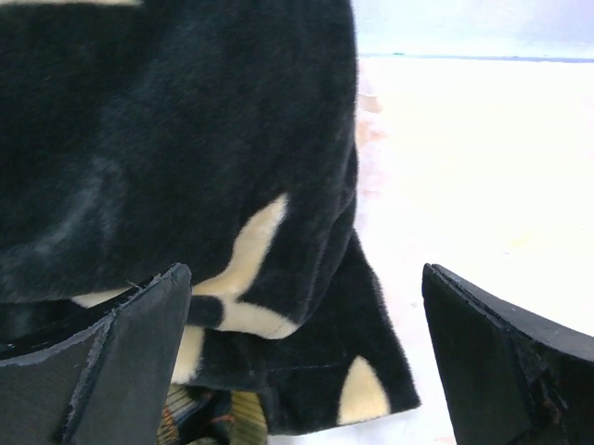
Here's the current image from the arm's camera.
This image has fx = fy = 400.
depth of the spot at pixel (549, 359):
71mm
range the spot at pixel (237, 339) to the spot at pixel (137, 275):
64mm
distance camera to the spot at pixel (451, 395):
118mm
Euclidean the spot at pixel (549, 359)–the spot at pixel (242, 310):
145mm
